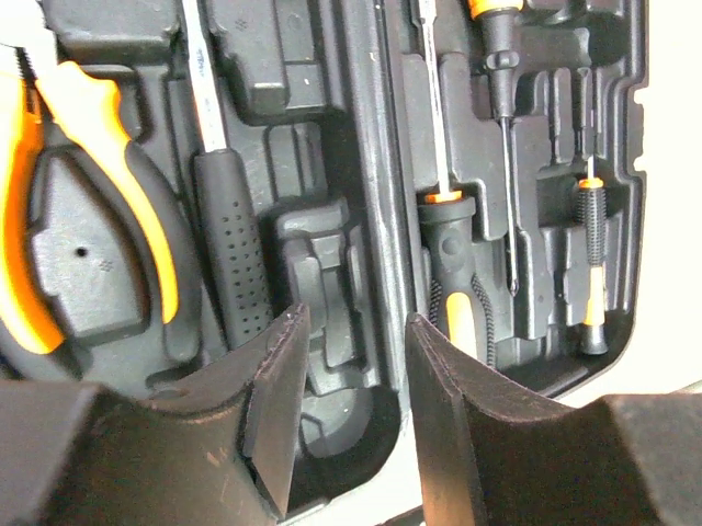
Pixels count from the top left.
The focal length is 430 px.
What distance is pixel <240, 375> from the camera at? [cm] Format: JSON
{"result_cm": 8.6}

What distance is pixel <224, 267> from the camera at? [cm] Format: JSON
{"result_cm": 14.4}

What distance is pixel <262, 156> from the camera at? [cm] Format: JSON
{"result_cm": 15.7}

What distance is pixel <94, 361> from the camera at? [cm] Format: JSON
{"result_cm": 14.1}

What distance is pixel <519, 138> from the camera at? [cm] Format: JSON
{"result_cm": 18.9}

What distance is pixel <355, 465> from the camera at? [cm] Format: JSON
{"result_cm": 18.0}

